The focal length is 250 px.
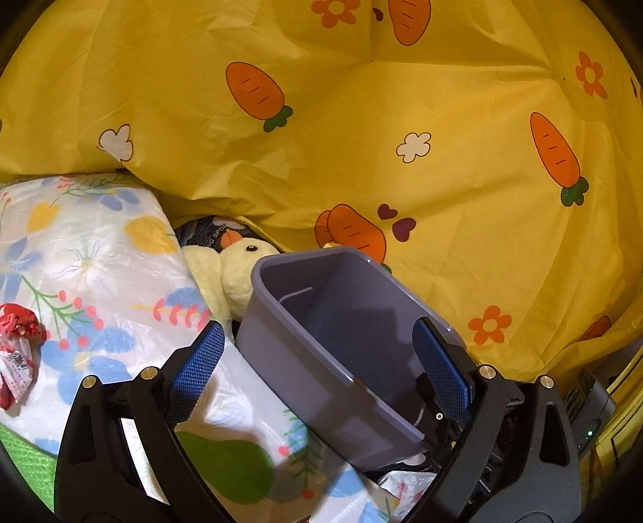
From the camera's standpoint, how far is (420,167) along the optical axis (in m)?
0.375

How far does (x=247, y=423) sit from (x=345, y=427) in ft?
0.264

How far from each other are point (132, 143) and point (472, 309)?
24.23 inches

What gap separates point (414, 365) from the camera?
0.332 metres

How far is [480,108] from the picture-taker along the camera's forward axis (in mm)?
295

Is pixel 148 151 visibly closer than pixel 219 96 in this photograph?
Yes

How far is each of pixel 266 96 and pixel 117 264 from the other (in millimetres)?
364

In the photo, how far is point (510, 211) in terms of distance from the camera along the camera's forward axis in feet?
1.024

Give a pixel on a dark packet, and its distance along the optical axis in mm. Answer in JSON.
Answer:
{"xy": [213, 237], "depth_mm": 470}

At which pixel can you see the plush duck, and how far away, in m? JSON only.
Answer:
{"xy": [237, 270], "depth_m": 0.355}

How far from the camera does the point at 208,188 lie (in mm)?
423

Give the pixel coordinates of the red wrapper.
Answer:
[18, 346]

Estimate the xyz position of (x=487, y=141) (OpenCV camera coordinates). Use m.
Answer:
(0.284, -0.192, 0.304)

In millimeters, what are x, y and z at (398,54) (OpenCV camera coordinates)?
(157, -392, 337)

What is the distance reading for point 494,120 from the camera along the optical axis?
0.940ft

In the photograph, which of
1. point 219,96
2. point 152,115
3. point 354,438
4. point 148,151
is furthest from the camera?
point 219,96

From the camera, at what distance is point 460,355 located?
78 millimetres

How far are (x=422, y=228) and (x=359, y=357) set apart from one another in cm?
25.5

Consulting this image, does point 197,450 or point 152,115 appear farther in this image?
point 152,115

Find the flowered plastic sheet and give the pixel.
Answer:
[101,266]

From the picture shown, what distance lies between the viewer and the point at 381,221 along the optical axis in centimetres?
44.5
